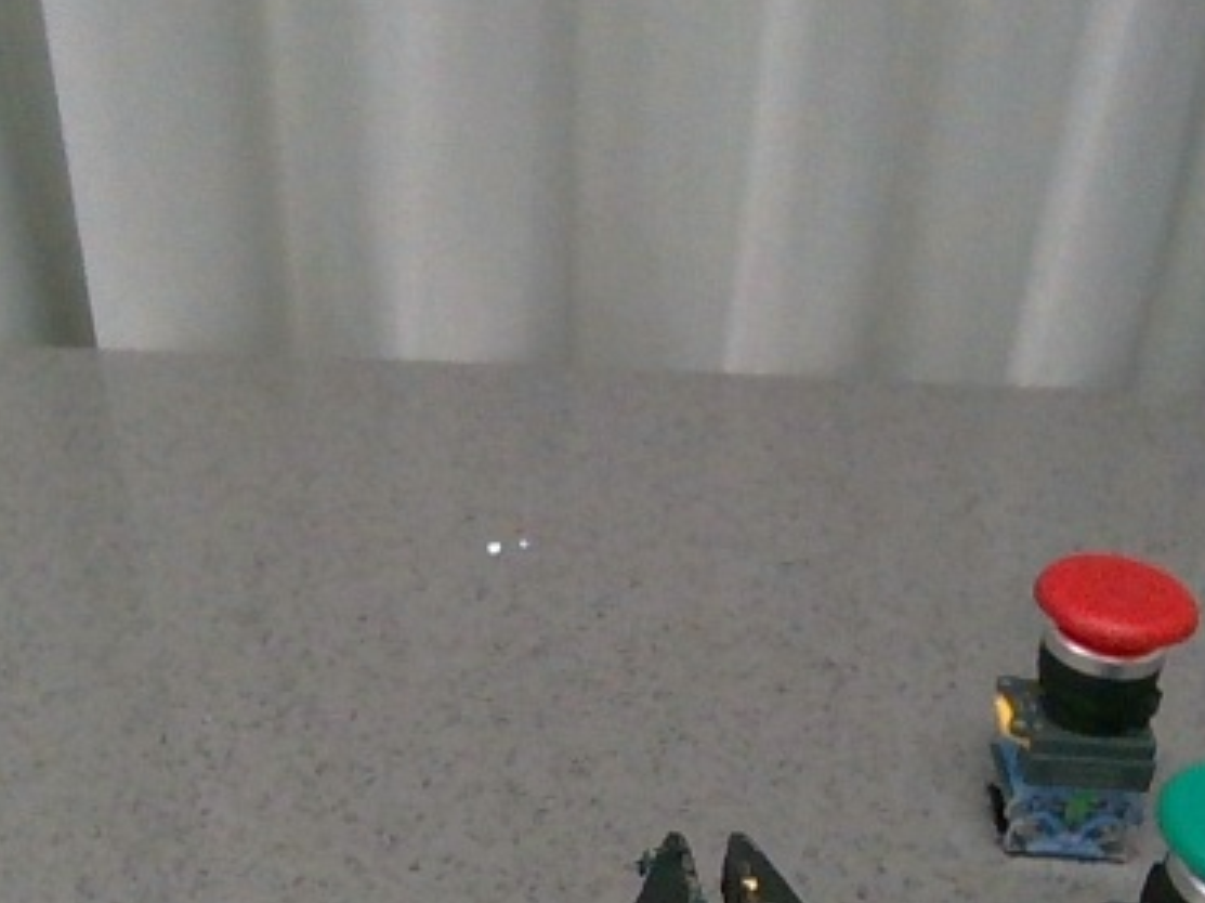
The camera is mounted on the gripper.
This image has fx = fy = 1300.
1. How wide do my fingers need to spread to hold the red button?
I'd estimate 36 mm.
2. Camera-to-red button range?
Looks like 312 mm.
